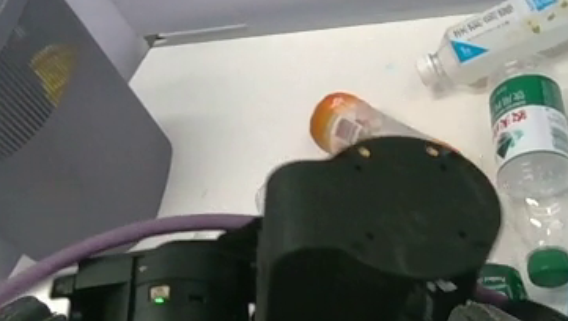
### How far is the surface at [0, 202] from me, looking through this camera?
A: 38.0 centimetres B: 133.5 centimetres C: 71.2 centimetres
C

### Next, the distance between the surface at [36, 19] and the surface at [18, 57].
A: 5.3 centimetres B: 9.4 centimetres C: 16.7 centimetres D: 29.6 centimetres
A

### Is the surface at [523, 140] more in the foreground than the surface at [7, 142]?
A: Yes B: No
A

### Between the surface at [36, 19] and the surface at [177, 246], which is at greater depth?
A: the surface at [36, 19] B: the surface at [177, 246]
A

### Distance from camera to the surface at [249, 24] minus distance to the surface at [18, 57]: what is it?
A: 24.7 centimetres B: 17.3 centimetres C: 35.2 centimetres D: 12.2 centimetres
C

